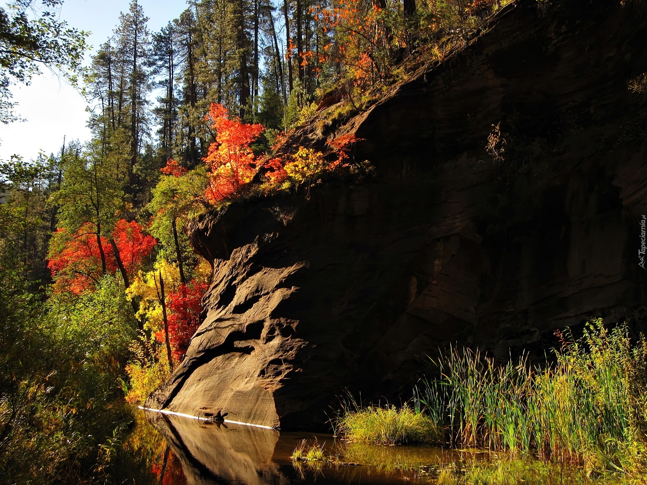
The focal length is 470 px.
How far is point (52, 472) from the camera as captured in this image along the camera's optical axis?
5.94 m

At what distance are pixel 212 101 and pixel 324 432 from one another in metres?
24.7

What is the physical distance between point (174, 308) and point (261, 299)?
21.2 feet

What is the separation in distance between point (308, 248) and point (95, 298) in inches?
486

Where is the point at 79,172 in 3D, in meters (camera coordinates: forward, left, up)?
(24.66, 12.77, 3.65)

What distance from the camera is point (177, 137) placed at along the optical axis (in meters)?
32.5

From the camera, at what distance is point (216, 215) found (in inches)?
648

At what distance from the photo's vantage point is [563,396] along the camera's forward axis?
7.23 m

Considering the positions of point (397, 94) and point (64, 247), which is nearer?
point (397, 94)

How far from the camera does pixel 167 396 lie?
52.3ft

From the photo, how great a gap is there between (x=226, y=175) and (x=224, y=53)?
18715mm

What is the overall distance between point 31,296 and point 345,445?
23.3 feet

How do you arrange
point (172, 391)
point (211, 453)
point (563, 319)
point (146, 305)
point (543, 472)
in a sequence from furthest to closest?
point (146, 305)
point (172, 391)
point (563, 319)
point (211, 453)
point (543, 472)

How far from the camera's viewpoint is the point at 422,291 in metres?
13.3

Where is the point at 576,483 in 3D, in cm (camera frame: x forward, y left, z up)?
(653, -350, -334)

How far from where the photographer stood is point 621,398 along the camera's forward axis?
657cm

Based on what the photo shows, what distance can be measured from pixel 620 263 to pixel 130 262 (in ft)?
83.6

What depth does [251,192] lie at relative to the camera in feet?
52.6

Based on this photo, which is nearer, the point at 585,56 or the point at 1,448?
the point at 1,448

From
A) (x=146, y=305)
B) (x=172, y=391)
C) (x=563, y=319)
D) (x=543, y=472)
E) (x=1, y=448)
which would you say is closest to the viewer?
(x=1, y=448)

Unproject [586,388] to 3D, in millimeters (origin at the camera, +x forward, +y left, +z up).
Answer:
(7254, -4046, -2244)

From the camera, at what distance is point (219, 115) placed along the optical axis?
18594mm

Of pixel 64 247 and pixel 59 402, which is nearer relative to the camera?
pixel 59 402
